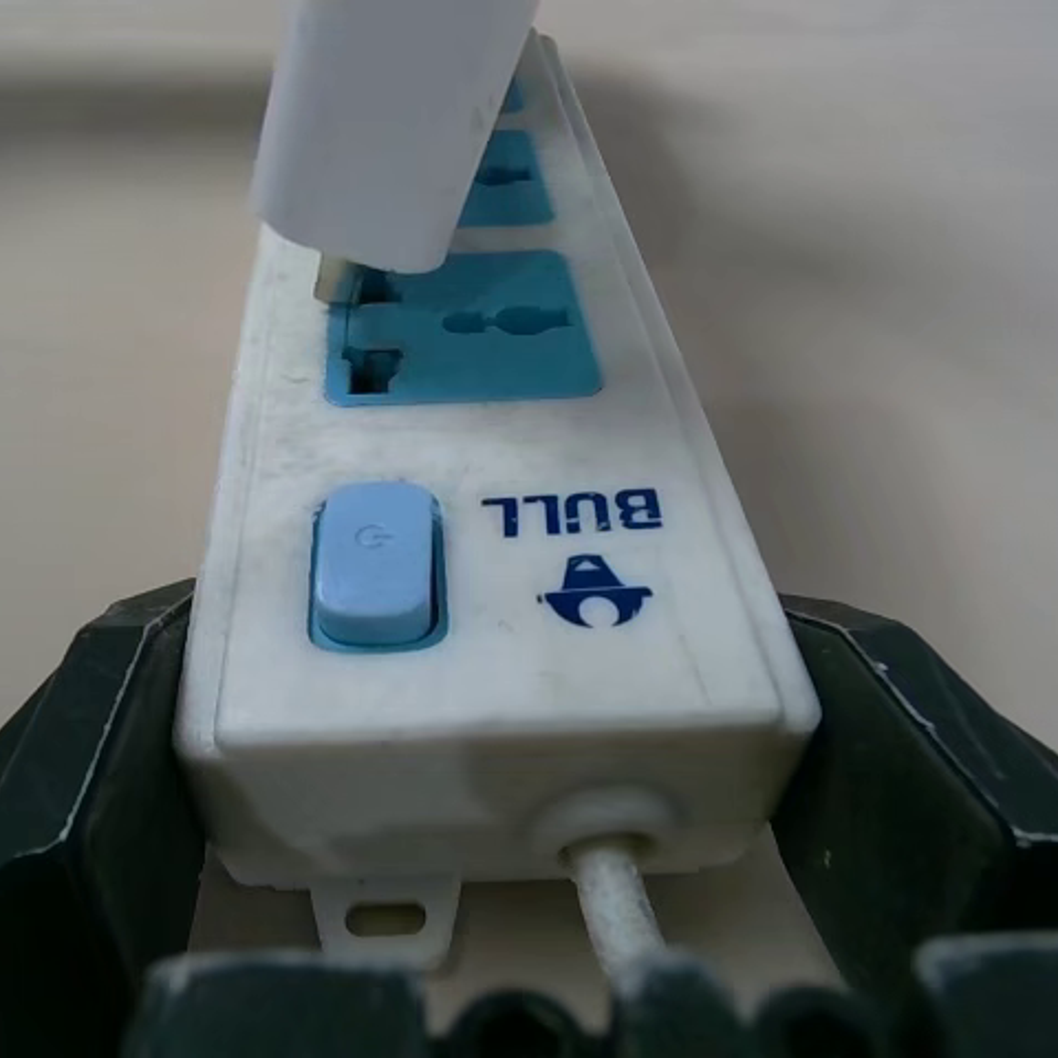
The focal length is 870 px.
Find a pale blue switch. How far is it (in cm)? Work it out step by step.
Position in the image: (375, 549)
Opposite edges: (316, 564), (433, 564)
Size in pixels = 433 - 316 = 117 px
Physical size: about 1.0 cm
Distance from the camera = focal length * physical size / size in pixels = 870 * 1.0 / 117 = 7.4 cm
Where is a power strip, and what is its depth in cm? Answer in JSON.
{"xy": [472, 662], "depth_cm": 7.4}
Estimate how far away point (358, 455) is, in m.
0.093
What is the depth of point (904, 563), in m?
0.125
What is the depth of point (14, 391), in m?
0.147
